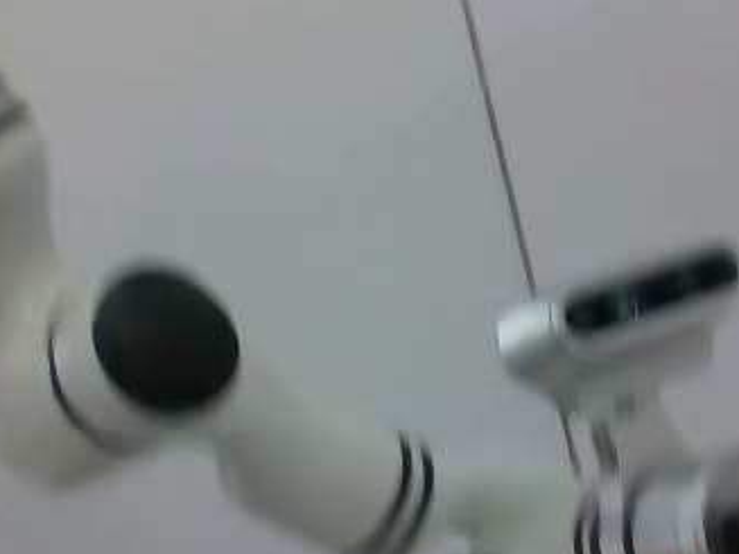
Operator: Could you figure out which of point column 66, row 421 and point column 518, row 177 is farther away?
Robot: Point column 518, row 177
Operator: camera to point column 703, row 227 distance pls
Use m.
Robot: Around 0.909 metres
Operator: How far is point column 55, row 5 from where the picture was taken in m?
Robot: Around 0.905 metres
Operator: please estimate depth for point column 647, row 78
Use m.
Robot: Around 0.915 metres
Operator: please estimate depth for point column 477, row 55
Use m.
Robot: Around 0.913 metres
